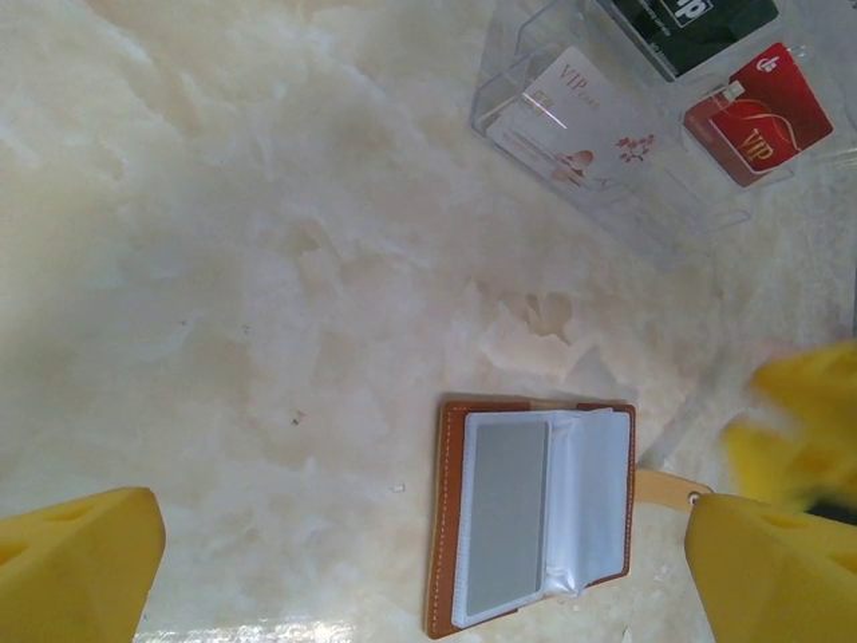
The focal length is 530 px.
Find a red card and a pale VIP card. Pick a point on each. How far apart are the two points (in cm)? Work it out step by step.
Red card: at (766, 119), depth ≈ 29.3 cm
Pale VIP card: at (576, 127), depth ≈ 26.0 cm
Gap in the image plane ≈ 11.9 cm
Depth gap = 29.3 − 26.0 = 3.3 cm
Distance = √(gap in the image plane² + depth gap²) = √(11.9² + 3.3²) = 12.3 cm
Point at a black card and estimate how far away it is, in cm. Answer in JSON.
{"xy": [686, 32], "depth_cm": 25.4}
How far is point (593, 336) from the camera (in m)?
0.314
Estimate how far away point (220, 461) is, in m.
0.179
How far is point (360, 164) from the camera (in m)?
0.216
